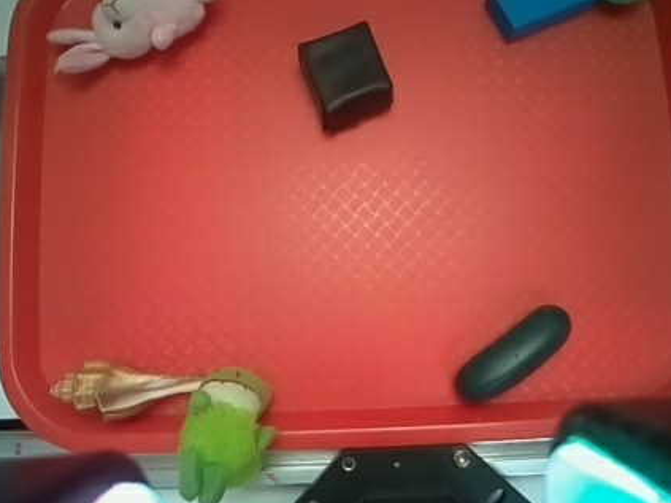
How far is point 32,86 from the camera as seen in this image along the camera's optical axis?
0.32 m

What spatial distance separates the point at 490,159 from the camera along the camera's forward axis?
1.042 ft

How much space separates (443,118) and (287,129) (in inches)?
3.72

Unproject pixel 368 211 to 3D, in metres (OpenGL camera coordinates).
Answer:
(0.020, 0.024, -0.314)

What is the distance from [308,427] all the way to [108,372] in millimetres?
111

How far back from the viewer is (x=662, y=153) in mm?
315

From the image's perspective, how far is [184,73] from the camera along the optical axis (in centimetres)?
33.0

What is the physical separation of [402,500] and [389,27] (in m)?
0.28

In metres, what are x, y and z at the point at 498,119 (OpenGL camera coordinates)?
(0.100, 0.081, -0.321)

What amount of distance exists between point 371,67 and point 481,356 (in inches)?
6.95

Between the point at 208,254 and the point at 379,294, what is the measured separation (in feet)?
0.34

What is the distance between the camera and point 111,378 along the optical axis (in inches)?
10.76

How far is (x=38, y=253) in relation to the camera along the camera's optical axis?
308 mm

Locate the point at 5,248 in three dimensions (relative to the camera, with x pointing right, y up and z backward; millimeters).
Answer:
(-184, 2, -293)

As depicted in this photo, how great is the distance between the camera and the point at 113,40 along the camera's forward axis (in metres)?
0.30

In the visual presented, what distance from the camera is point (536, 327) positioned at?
0.946 feet

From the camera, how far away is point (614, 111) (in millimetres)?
321

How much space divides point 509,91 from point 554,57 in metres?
0.04
